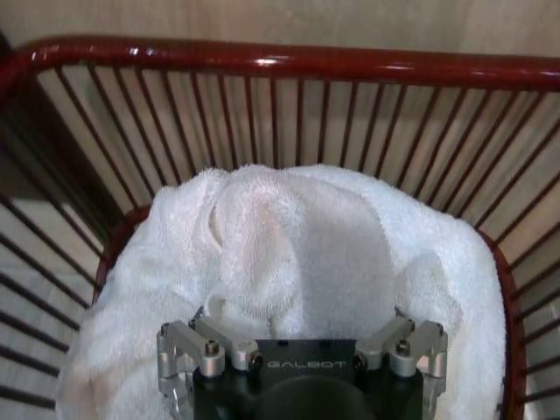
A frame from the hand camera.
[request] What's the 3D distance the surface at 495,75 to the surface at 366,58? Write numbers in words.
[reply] nine centimetres
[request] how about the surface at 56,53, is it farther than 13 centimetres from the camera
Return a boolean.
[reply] true
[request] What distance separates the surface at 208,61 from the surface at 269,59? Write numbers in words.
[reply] four centimetres
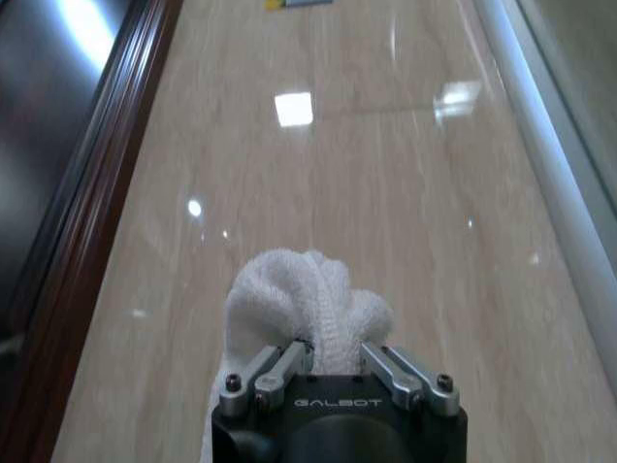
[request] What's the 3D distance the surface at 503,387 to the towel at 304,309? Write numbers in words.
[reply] twenty-one centimetres
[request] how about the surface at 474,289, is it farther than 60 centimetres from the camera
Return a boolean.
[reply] false
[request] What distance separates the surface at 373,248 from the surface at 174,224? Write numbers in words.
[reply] twenty-four centimetres
